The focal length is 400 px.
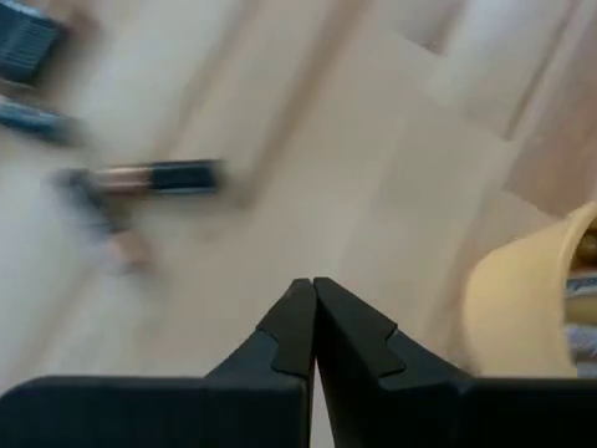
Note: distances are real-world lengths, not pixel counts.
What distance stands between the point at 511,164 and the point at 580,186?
0.034 meters

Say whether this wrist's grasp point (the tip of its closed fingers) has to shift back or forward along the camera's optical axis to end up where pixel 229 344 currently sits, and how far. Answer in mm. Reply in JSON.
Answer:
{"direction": "forward", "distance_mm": 61}

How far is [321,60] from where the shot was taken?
0.634 feet

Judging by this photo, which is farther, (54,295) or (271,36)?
(271,36)

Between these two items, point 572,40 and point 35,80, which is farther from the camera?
point 572,40

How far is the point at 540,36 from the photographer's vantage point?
204 mm

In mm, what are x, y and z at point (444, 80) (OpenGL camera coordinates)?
(70, 69, -197)

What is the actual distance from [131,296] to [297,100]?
116 mm

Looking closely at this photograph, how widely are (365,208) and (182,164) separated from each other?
83 millimetres

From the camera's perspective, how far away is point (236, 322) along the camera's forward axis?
17.2 centimetres

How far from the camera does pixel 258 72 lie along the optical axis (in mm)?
190

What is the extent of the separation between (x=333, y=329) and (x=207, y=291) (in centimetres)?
10.4

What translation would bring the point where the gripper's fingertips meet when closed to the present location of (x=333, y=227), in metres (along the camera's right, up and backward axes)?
(0.010, 0.019, -0.072)

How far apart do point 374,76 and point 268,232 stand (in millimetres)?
91

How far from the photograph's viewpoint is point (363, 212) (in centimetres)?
18.4

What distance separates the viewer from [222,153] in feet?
0.599

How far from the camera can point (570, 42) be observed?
0.672ft

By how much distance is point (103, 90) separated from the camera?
18.2 centimetres

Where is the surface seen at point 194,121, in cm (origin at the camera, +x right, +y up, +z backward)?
(-4.8, 4.7, -18.4)

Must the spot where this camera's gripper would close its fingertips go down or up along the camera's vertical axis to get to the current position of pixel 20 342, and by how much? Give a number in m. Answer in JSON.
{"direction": "down", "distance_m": 0.030}

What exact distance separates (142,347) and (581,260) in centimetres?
19.6

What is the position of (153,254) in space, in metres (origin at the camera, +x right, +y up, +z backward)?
(-0.064, -0.013, -0.173)

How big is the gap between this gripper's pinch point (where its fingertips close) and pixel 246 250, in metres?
0.074

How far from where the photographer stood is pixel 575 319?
0.592 feet
